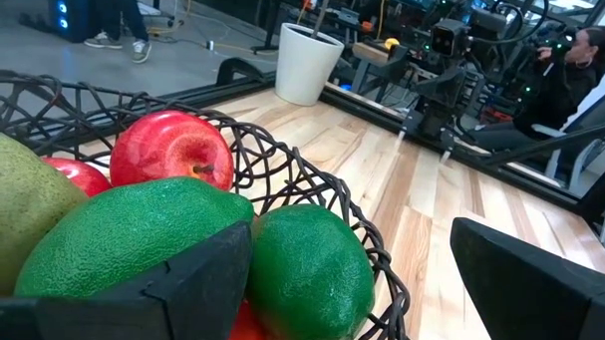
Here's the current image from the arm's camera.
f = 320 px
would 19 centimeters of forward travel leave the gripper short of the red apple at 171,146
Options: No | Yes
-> No
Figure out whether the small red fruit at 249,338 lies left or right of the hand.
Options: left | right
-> left
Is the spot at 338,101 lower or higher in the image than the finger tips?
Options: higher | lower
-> higher
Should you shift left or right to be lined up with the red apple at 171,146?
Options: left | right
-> left
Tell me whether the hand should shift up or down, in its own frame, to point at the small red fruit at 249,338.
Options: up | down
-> down
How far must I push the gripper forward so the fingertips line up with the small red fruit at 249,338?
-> 0.006 meters
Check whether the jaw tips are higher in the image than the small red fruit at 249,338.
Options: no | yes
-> yes
